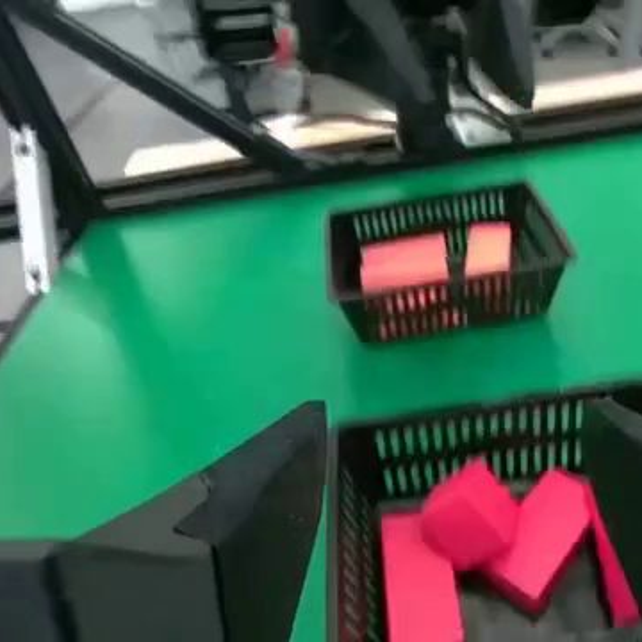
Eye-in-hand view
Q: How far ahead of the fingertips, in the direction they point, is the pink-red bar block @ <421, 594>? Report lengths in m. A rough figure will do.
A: 0.08 m
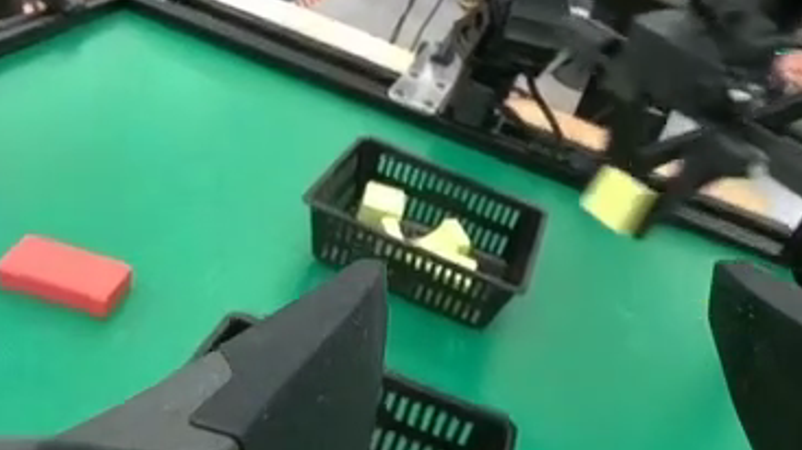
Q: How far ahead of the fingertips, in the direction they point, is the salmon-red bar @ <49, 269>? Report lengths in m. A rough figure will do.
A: 0.26 m
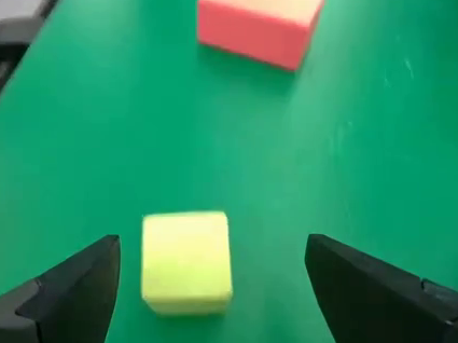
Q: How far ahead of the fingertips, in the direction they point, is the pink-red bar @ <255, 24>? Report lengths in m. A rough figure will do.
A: 0.11 m
